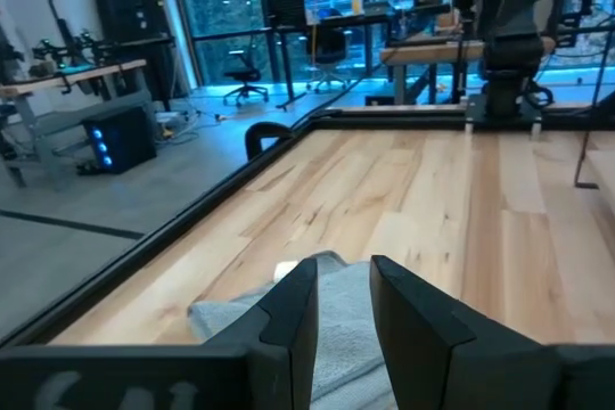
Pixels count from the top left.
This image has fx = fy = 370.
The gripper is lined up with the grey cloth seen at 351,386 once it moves 17 millimeters to the right and 129 millimeters down.
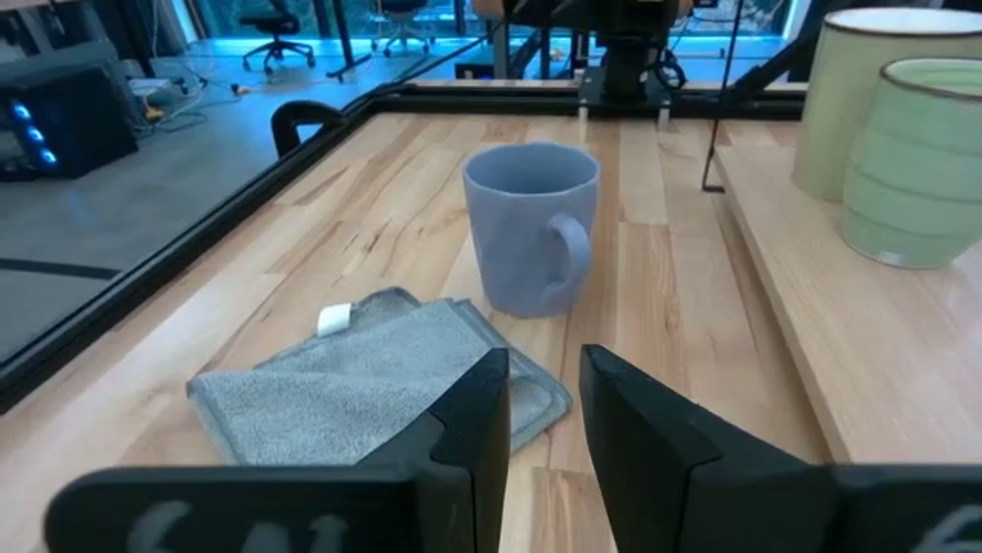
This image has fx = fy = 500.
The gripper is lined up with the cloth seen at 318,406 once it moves 106 millimeters to the left and 98 millimeters down.
